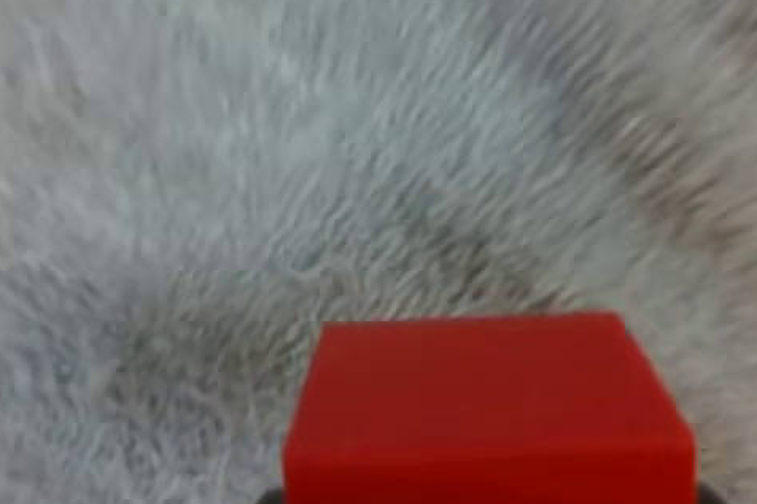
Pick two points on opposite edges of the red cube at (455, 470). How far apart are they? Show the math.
Real size: about 3.7 cm
Endpoints: (285, 470), (694, 470)
Apparent size = 694 - 285 = 409 px
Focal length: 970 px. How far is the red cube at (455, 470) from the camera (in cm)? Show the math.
Distance from the camera = focal length * real size / apparent size = 970 * 3.7 / 409 = 8.8 cm
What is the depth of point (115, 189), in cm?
16.3
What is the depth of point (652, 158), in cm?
16.4
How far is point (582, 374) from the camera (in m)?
0.10
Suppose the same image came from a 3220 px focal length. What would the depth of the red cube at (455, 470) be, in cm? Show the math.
Distance from the camera = focal length * real size / apparent size = 3220 * 3.7 / 409 = 29.1 cm
